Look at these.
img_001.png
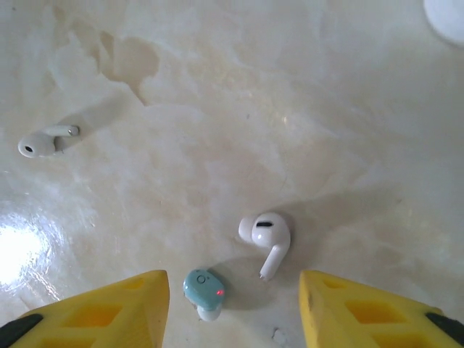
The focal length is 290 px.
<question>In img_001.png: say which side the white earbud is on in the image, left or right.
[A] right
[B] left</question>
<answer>B</answer>
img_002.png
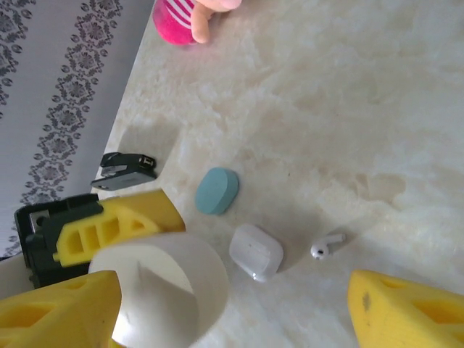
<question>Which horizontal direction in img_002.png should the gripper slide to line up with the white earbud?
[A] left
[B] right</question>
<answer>B</answer>
